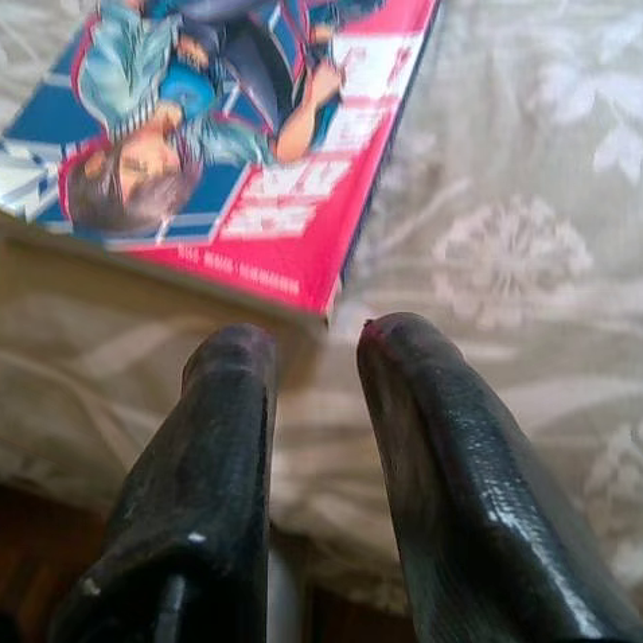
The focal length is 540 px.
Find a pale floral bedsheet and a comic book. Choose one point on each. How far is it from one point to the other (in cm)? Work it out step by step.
Pale floral bedsheet: pixel (560, 218), depth ~ 22.4 cm
Comic book: pixel (201, 141), depth ~ 22.7 cm
Gap across the image ~ 15.4 cm
Depth gap = 22.7 - 22.4 = 0.3 cm
Straight-line distance = sqrt(gap across the image**2 + depth gap**2) = sqrt(15.4**2 + 0.3**2) = 15.4 cm
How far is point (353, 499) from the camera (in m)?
0.202
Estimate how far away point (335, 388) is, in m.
0.203
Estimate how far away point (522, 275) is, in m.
0.214
